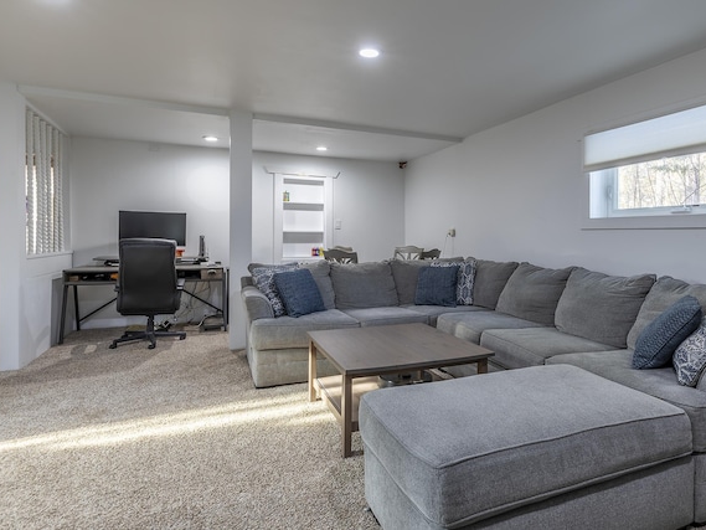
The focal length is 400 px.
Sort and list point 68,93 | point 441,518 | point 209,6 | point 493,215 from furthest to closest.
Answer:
point 493,215, point 68,93, point 209,6, point 441,518

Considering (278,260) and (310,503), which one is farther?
(278,260)

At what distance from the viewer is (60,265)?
4249 millimetres

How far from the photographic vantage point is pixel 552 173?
361 centimetres

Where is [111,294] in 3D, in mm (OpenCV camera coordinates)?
(-2957, 364, 4803)

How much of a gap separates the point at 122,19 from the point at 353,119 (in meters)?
2.34

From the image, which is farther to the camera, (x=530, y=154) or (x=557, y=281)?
(x=530, y=154)

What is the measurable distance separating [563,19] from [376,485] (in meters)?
2.53

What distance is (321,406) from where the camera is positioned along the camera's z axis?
2590mm

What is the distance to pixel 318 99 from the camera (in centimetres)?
355

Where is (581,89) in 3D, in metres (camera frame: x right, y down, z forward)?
(1.84, -1.41, 3.25)

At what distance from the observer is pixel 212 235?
525 cm

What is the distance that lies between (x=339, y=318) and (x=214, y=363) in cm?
120

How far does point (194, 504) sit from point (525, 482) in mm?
1286

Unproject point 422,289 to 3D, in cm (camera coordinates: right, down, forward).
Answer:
(67, 24, 387)

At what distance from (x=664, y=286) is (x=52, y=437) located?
3629mm

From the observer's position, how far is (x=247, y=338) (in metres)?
3.41

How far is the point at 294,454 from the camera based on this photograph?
78.9 inches

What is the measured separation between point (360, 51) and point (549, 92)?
1.71 m

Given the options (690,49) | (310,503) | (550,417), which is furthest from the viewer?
(690,49)

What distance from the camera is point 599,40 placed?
95.7 inches

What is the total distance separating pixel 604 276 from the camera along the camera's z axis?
2878 millimetres

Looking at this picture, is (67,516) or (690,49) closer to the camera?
(67,516)
